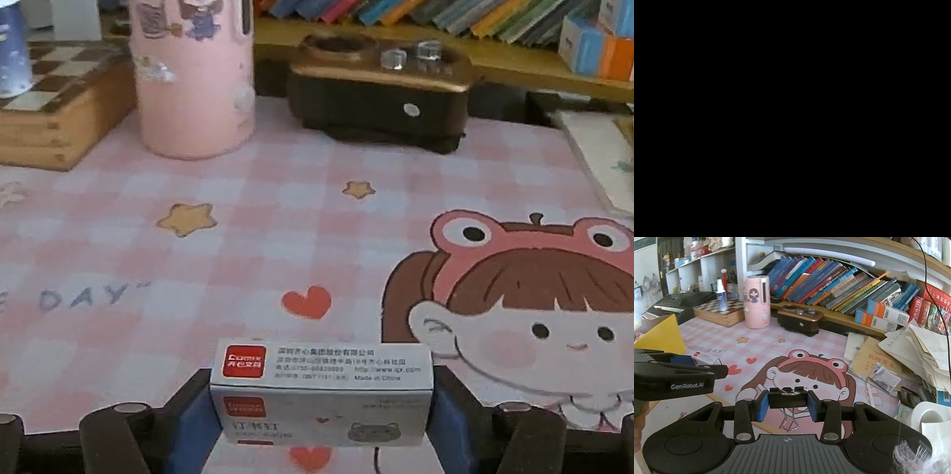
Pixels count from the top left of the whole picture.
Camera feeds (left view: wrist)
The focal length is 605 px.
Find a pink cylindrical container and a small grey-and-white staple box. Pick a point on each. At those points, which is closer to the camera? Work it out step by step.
Pink cylindrical container: pixel (190, 35), depth ≈ 35.4 cm
Small grey-and-white staple box: pixel (320, 393), depth ≈ 12.9 cm
Depths: 12.9 < 35.4
Closer to the camera: small grey-and-white staple box
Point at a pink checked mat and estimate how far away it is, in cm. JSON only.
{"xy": [132, 237], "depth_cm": 33.5}
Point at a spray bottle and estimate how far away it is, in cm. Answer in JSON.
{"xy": [2, 18], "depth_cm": 35.0}
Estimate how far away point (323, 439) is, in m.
0.139
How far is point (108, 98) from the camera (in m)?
0.427
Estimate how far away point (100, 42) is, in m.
0.476
